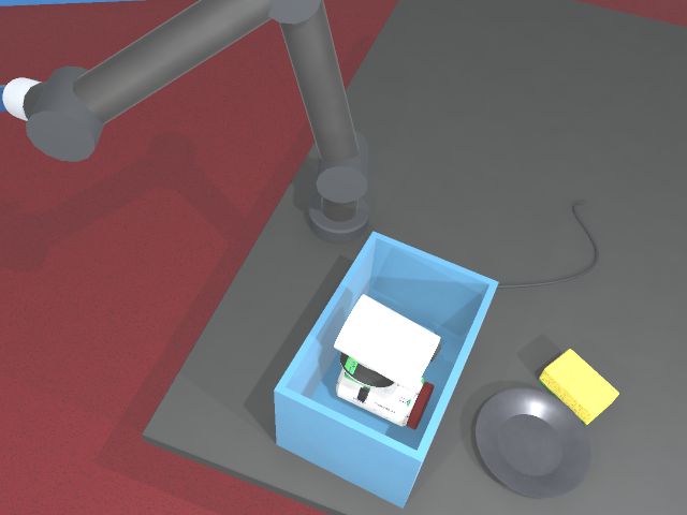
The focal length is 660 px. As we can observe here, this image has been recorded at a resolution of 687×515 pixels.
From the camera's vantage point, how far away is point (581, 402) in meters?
0.99

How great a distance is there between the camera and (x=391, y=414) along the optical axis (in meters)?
0.94

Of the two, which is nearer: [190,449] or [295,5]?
[295,5]

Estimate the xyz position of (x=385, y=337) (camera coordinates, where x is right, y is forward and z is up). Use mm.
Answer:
(53, 823, -99)

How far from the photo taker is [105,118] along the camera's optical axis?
34.45 inches

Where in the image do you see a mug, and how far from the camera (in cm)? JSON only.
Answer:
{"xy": [386, 342], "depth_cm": 82.2}

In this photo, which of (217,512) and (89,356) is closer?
(217,512)

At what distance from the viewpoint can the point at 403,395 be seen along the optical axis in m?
0.94

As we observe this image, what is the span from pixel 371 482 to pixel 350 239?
45.3 cm

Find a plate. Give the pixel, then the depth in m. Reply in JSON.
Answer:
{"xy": [534, 442], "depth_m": 0.982}

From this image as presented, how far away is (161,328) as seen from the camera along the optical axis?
195.1 centimetres

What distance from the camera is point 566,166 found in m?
1.37

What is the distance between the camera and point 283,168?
2398mm

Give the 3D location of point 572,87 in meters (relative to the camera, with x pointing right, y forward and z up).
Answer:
(0.532, 1.539, 0.395)

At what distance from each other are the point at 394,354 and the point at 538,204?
0.61 m

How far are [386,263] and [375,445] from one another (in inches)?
12.23

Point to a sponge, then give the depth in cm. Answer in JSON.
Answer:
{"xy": [578, 386], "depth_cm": 100.5}

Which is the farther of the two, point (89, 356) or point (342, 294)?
point (89, 356)

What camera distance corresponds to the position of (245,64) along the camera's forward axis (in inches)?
108.99

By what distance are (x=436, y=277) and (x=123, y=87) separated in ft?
1.67
